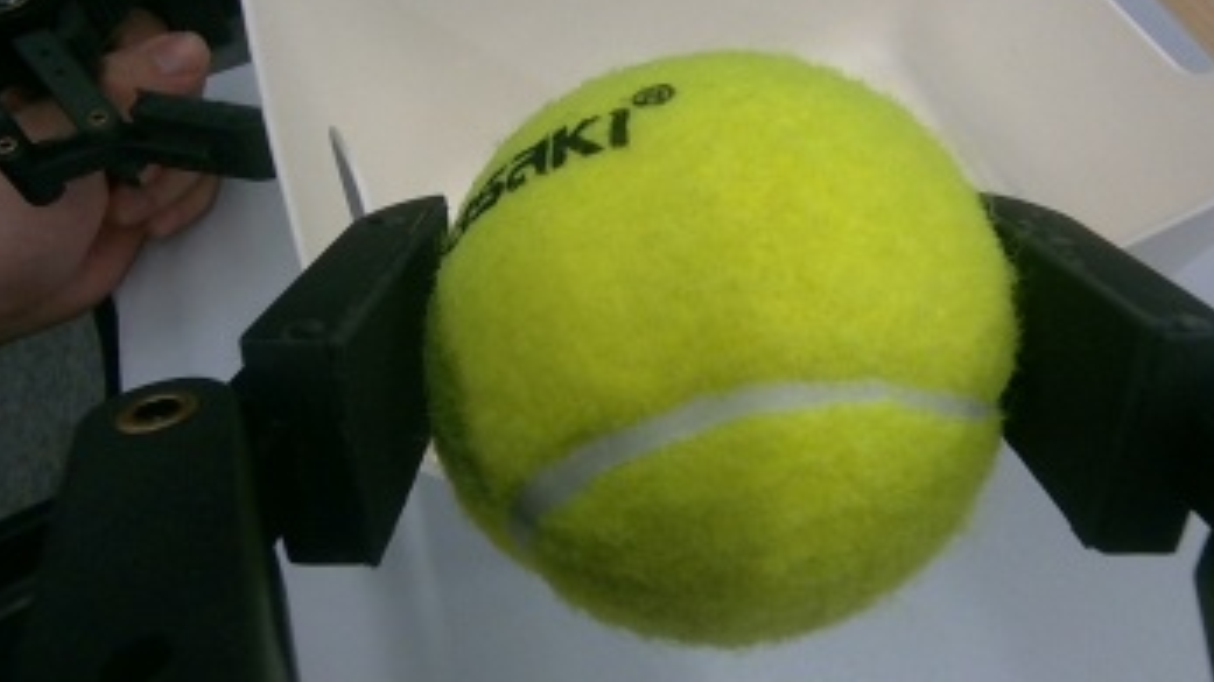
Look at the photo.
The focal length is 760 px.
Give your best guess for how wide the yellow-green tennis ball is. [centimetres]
6.1 cm.
